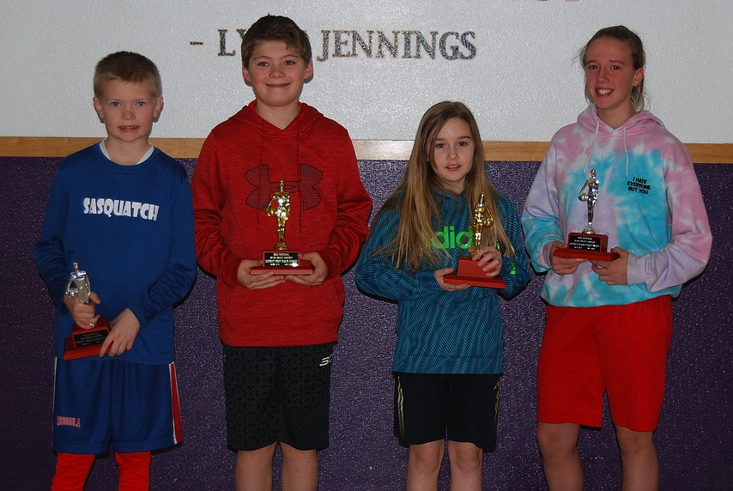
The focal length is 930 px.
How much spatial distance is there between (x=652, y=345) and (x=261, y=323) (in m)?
1.17

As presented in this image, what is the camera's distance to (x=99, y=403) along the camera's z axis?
275cm

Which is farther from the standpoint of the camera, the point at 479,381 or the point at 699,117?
the point at 699,117

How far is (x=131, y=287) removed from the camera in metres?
2.78

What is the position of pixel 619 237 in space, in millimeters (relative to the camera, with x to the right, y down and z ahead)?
(767, -25, 2790)

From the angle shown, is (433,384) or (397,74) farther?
(397,74)

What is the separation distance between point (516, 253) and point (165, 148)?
1.30m

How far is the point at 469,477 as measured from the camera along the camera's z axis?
9.08 ft

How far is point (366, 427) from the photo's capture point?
338 centimetres

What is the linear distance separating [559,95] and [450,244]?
2.74 feet

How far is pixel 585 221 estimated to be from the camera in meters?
2.84

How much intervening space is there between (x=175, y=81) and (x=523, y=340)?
1.54 metres

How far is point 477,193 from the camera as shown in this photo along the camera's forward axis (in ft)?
9.24

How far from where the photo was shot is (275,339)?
2771 mm

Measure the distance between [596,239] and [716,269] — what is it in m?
0.84

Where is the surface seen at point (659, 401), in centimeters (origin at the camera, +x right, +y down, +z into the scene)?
(89, 47, 278)

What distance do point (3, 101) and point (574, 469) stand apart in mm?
2317

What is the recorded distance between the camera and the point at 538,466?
337 centimetres

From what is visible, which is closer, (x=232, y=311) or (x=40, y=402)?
(x=232, y=311)

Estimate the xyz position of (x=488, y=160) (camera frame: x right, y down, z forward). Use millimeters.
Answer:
(433, -302, 3275)

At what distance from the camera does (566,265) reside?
9.08 ft
